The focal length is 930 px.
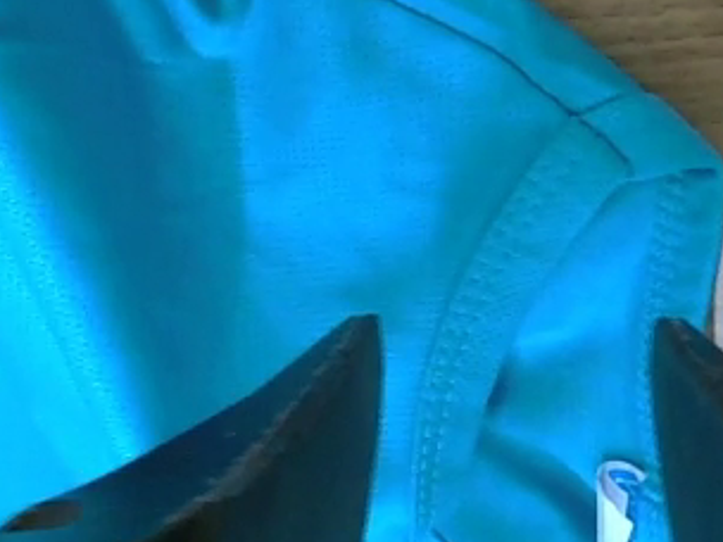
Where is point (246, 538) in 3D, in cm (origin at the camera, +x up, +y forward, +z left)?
(-2.3, 8.5, 1.0)

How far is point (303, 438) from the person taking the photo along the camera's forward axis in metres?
0.101

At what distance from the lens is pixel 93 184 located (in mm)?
174

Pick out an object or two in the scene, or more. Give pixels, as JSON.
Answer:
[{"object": "ribbed collar", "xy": [479, 307]}]

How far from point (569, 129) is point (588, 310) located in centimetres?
3.6

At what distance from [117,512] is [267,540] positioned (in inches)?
0.63

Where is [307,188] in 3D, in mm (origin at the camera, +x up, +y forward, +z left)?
(16, 179, 9)

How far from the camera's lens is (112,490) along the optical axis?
87 millimetres

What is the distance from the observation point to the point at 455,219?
0.538ft

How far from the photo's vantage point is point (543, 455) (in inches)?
7.56

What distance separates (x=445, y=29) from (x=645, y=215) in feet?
0.157

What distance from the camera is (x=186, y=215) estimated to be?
0.186 metres

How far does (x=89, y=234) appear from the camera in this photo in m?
0.175

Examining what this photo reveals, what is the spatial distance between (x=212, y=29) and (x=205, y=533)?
0.384 feet

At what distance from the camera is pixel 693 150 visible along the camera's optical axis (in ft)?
0.499
